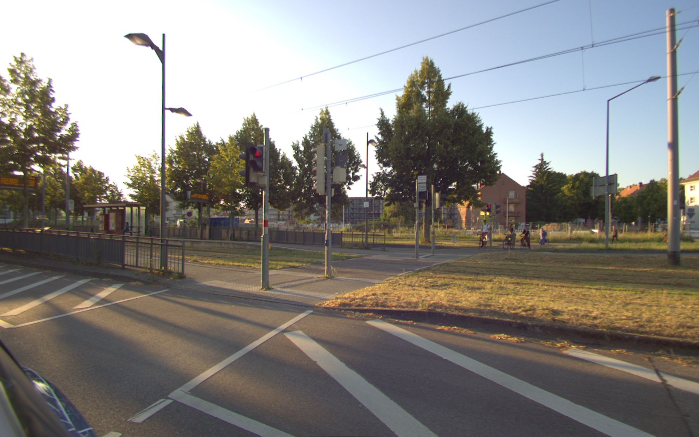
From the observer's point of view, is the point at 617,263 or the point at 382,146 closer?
the point at 617,263

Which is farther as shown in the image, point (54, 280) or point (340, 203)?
point (340, 203)

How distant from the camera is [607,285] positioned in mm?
8143

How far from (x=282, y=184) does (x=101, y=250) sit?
29.2 metres

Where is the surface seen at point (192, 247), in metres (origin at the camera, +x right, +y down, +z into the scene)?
(-9.89, 1.93, 23.66)

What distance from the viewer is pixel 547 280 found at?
8945 mm

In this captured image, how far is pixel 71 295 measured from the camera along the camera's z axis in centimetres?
768

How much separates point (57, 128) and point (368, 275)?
47.9ft

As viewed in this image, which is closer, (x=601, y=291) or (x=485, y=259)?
(x=601, y=291)

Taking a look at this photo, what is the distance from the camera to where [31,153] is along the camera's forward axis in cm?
1509

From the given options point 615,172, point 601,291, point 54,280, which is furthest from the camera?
point 615,172

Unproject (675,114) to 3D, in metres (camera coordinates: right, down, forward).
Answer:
(11.27, -3.41, 12.34)

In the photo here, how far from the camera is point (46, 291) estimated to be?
8.17 metres

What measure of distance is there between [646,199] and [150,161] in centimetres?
9002

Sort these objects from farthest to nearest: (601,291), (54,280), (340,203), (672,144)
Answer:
(340,203)
(672,144)
(54,280)
(601,291)

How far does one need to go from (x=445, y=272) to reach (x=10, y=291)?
1079 cm

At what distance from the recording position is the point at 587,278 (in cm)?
926

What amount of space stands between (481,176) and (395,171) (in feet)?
25.2

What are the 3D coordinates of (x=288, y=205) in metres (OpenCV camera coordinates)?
(-5.64, -1.15, 37.01)

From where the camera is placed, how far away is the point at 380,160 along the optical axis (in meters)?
31.0

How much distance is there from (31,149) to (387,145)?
801 inches

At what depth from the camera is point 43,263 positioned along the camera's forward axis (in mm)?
12679

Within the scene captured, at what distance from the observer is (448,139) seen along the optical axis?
29687 millimetres
